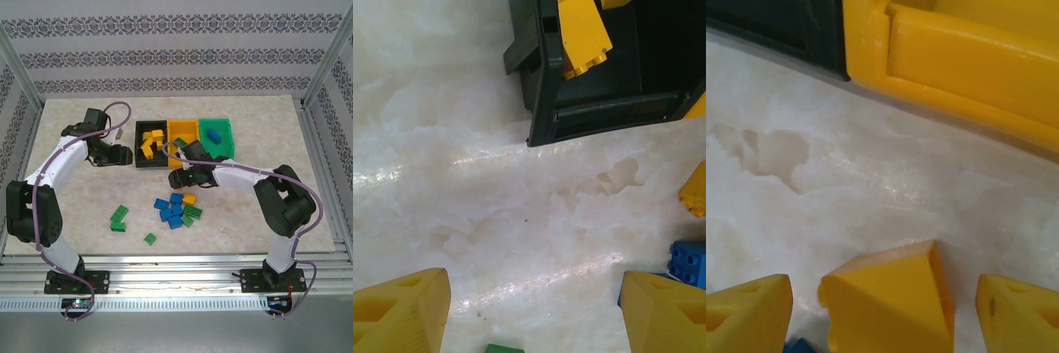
In this image, the black bin seen at (597, 110) sits on the gripper's right.
Measured from the camera, the black bin seen at (597, 110) is 17.8cm away.
